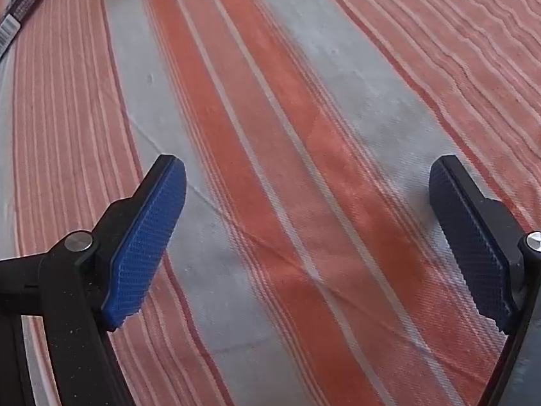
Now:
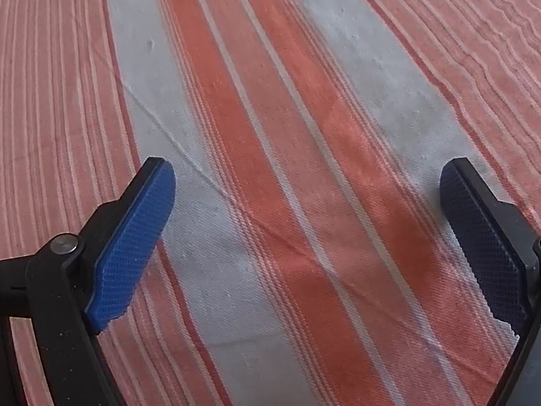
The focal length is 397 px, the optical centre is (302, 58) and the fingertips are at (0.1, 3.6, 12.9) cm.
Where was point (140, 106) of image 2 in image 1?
[144, 137]
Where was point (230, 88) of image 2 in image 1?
[222, 113]
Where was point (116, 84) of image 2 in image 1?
[123, 118]
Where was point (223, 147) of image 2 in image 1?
[218, 169]
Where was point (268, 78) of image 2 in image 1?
[255, 101]
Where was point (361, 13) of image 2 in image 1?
[341, 27]
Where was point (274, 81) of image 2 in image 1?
[261, 103]
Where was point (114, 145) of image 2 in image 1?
[124, 174]
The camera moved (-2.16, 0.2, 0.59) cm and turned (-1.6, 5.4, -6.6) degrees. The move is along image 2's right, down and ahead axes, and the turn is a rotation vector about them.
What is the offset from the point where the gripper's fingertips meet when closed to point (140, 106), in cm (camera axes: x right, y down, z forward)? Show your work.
Same point in image 1: (144, 137)
Lens distortion: large, but it has little effect on this depth
Without the rotation = (144, 137) rotated by (1.6, -5.4, 6.6) degrees = (92, 107)
Disparity in x = 92 - 140 = -48 px
Pixels from centre = 92 - 302 = -210 px
Depth = (focal length * move right - pixels from centre * move ahead) / disparity = (397 * (-2.16) - (-210) * 0.59) / (-48) = (-857.52 - (-123.9)) / (-48) = -733.62 / (-48) = 15.3 cm
Right of the camera ~ -6.7 cm
Down from the camera ~ 2.0 cm
Offset = (right, down, depth) - fingertips = (-6.7, 2.0, 15.3) - (0.1, 3.6, 12.9) = (-6.8, -1.6, 2.4) cm
If I closed now, would that point be between the fingertips? no
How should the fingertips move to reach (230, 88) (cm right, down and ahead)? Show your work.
Same point in image 1: (222, 113)
Lens distortion: small
Without the rotation = (222, 113) rotated by (1.6, -5.4, 6.6) degrees = (177, 91)
Disparity in x = 177 - 230 = -53 px
Pixels from centre = 177 - 302 = -125 px
Depth = (focal length * move right - pixels from centre * move ahead) / disparity = (397 * (-2.16) - (-125) * 0.59) / (-53) = (-857.52 - (-73.75)) / (-53) = -783.77 / (-53) = 14.8 cm
Right of the camera = (x - centre x) * depth / focal length = (230 - 302) * 14.8 / 397 = -2.7 cm
Down from the camera = (y - centre y) * depth / focal length = (88 - 58) * 14.8 / 397 = 1.1 cm
Offset = (right, down, depth) - fingertips = (-2.7, 1.1, 14.8) - (0.1, 3.6, 12.9) = (-2.8, -2.5, 1.9) cm
If I closed now, would that point be between the fingertips? no
